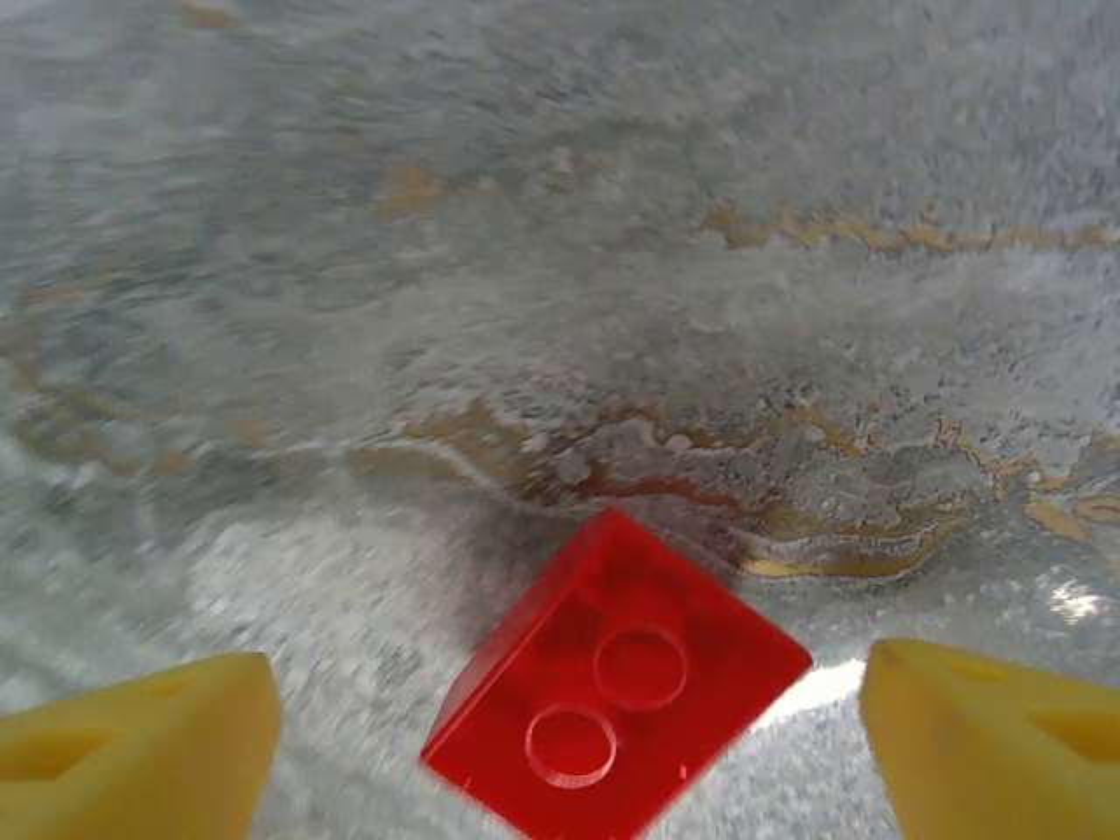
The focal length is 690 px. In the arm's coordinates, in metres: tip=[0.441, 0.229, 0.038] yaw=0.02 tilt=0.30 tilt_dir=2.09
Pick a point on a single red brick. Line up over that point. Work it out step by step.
Single red brick: at (613, 692)
Where the gripper would land: (570, 679)
Error right in the picture ≈ 0.006 m
Error up in the picture ≈ 0.000 m
Picture right, in the arm's axes = (cos(yaw), sin(yaw)) = (cos(0.02), sin(0.02)) = (1.000, 0.020)
Picture up, in the arm's axes = (-sin(yaw), cos(yaw)) = (-0.020, 1.000)
Move = error right · picture right + error up · picture up = 0.006 · (1.000, 0.020) + 0.000 · (-0.020, 1.000) = (0.006, 0.000) m
Target = tip + move = (0.441, 0.229) + (0.006, 0.000) = (0.447, 0.229) m
Length of the move = √(0.006² + 0.000²) = 0.006 m
Lined up before the move (within 0.02 m)? 0.006 < 0.02, so yes
